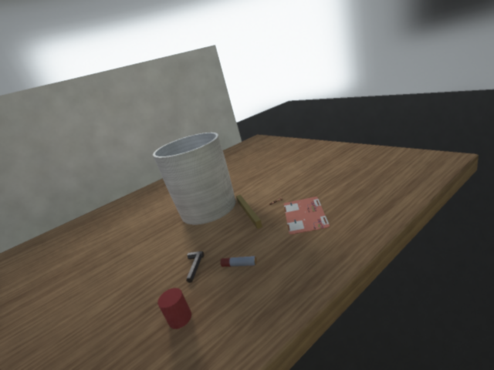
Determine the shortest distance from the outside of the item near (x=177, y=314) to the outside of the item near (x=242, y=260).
6 centimeters
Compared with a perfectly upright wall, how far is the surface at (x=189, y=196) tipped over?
2 deg
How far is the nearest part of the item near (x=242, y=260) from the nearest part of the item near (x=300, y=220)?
6 centimeters
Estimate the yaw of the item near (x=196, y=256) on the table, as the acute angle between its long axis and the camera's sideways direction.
83 deg
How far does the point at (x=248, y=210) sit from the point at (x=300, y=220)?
8 centimeters
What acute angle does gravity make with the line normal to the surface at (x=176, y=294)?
1 deg
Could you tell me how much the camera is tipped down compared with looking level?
24 deg
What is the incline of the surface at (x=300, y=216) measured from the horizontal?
0 deg
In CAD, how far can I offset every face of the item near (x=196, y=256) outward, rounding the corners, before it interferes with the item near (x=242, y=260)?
3 centimeters
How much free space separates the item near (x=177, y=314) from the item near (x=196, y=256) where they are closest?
4 centimeters
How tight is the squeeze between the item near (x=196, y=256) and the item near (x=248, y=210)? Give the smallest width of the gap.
8 centimeters
